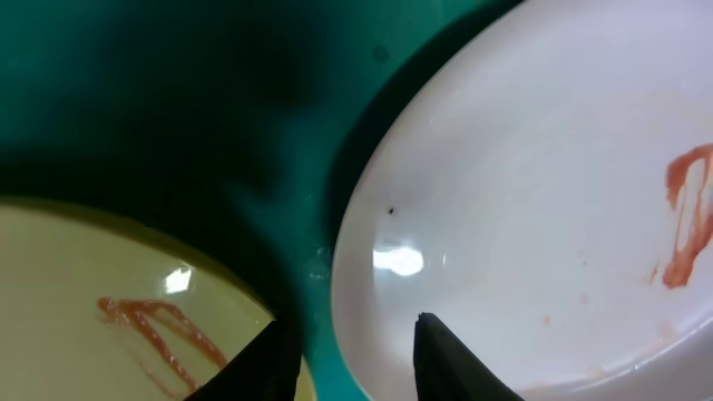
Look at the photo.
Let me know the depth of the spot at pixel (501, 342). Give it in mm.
The camera is 151 mm from the spot at pixel (501, 342).

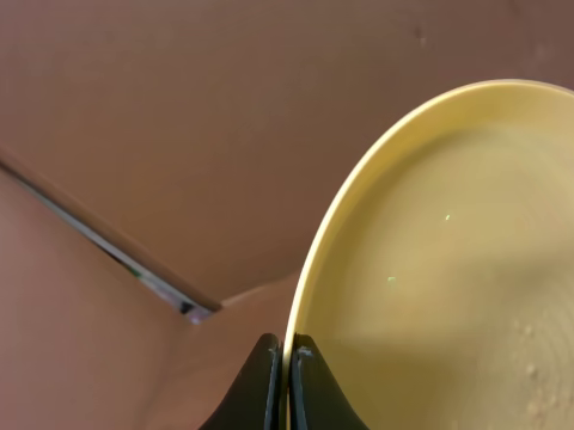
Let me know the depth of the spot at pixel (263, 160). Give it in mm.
The camera is 635 mm from the spot at pixel (263, 160).

